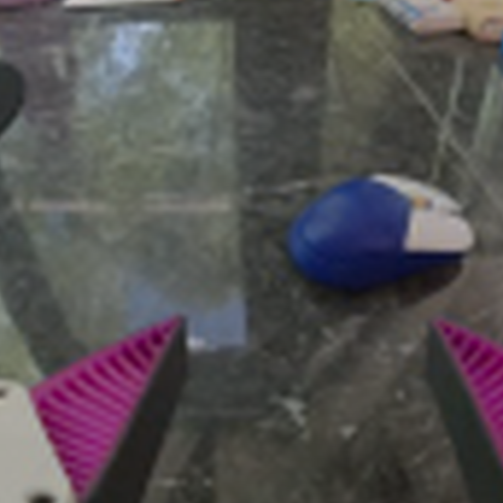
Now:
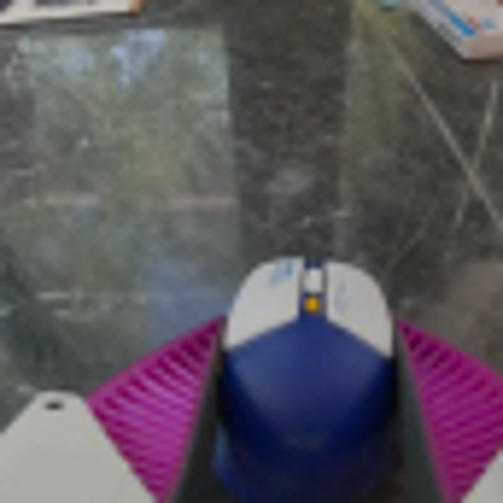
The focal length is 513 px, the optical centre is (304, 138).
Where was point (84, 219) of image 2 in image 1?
[174, 114]
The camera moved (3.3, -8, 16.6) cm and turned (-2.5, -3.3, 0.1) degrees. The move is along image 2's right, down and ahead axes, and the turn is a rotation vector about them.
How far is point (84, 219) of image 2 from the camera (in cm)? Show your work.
Same point in image 1: (174, 114)
Lens distortion: too large to triangulate
Depth ~ 25.1 cm
